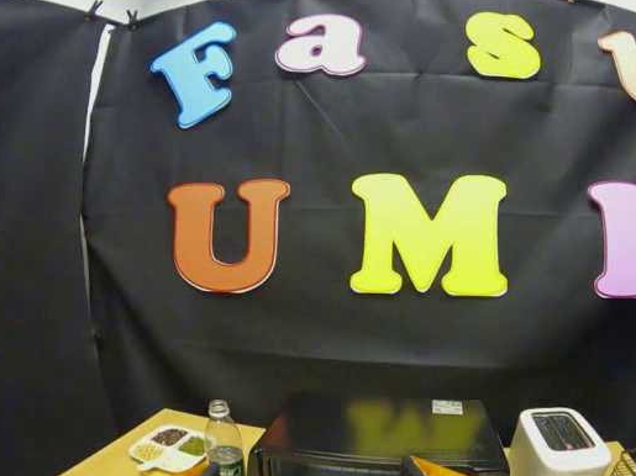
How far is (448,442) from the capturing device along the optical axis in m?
0.411

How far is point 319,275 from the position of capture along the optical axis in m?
0.826

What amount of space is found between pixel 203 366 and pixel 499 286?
27.58 inches

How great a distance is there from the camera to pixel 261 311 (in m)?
0.842

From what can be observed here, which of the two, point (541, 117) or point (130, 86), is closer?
point (541, 117)

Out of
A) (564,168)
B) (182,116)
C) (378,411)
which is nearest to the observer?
(378,411)

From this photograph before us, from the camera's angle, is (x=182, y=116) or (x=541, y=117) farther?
(x=182, y=116)

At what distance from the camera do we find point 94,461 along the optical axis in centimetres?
54.2

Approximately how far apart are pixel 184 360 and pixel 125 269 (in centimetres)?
30.5

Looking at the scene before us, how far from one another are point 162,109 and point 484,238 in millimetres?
862

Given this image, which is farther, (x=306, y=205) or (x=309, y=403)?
(x=306, y=205)

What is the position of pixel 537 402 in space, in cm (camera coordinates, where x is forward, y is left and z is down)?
(68.9, -48.5, 38.5)

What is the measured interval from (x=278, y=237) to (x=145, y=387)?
578 mm

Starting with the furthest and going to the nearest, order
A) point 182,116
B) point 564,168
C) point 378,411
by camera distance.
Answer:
point 182,116 → point 564,168 → point 378,411

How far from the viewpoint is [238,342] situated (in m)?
0.844

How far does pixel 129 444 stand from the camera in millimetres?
628

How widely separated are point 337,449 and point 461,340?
1.445ft

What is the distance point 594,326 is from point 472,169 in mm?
472

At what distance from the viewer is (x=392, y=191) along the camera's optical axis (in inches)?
32.02

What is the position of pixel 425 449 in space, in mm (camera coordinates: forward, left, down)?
(396, -132, 283)

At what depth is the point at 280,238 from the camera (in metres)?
0.851

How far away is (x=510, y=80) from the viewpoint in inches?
30.33

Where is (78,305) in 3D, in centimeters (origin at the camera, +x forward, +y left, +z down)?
(88.3, 62.9, 17.5)
